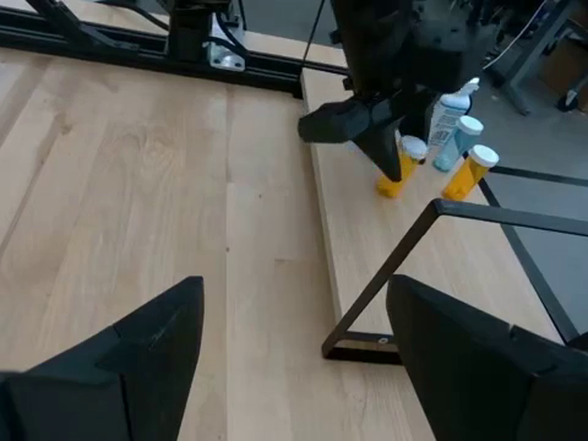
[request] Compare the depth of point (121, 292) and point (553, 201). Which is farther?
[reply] My answer is point (553, 201).
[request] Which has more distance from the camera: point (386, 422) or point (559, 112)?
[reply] The farther one is point (559, 112).
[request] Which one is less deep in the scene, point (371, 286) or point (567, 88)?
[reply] Point (371, 286) is closest.
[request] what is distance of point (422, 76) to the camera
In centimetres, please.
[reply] It's 32.3 centimeters away.
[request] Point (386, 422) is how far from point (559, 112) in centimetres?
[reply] About 345.5 centimeters apart.
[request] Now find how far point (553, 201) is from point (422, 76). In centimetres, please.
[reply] 229.2 centimeters or so.
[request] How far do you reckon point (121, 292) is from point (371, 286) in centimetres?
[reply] 19.9 centimeters
